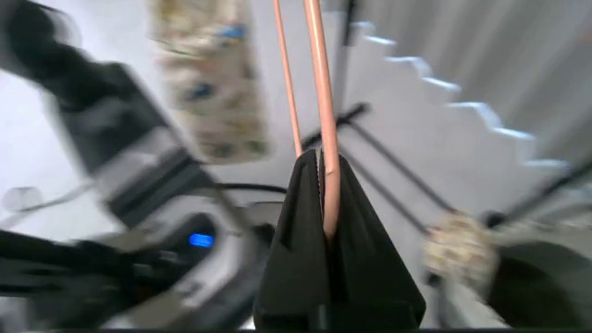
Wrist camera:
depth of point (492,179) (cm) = 124.4
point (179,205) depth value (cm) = 41.2
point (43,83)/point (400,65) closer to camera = point (43,83)
